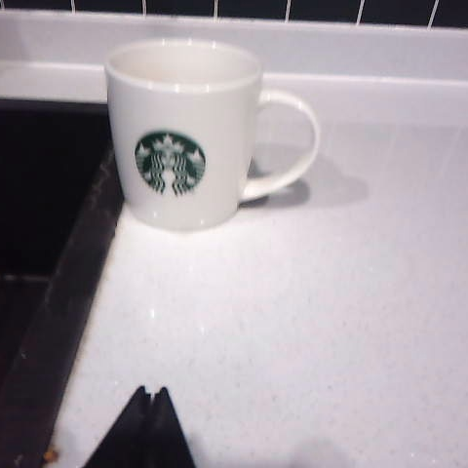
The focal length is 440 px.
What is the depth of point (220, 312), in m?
0.220
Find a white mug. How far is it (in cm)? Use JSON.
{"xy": [185, 136], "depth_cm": 22.9}
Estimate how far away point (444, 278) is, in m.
0.244
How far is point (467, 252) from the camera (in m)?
0.262
